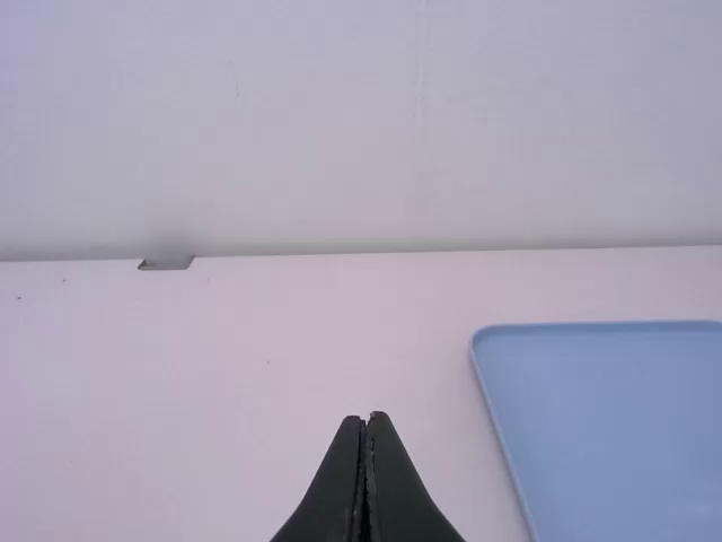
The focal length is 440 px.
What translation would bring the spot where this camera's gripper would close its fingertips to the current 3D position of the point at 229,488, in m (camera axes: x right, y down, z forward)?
(-0.090, 0.108, 0.202)

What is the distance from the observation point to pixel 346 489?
6.3 cm

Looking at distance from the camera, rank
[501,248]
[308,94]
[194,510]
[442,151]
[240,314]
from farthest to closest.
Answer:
[501,248] → [442,151] → [308,94] → [240,314] → [194,510]

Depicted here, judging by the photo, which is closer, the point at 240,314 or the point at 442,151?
the point at 240,314

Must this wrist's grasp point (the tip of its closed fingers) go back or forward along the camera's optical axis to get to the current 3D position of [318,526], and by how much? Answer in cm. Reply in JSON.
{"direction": "back", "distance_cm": 4.0}

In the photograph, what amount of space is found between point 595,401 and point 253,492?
0.27m

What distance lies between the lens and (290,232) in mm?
591

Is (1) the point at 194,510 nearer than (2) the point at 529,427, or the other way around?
(1) the point at 194,510

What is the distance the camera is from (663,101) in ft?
1.68

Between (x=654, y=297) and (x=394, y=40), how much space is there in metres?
0.40

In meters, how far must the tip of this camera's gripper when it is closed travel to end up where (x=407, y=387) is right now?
0.29

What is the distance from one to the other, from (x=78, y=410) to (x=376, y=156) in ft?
1.32

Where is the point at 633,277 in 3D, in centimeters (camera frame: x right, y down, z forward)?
(32.3, 0.1, 52.3)

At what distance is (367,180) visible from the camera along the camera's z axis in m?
0.56

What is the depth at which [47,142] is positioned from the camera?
20.85 inches

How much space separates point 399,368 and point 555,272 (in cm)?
25.9

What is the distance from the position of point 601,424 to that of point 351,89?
415 mm

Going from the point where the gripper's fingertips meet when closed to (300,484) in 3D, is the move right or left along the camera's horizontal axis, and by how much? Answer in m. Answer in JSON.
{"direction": "left", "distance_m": 0.043}

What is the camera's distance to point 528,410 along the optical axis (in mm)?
347

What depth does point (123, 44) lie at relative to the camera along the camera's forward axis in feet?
1.56

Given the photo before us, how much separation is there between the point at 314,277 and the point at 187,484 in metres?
0.28

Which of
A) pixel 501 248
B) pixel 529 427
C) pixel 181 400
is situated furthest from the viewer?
pixel 501 248

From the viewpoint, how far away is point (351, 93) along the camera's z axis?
1.660ft

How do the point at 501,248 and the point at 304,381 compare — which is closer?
the point at 304,381

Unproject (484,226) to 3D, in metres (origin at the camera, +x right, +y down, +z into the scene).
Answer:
(0.163, -0.066, 0.590)

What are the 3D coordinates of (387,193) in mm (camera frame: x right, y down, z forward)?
(32, -105, 566)

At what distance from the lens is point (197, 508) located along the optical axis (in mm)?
285
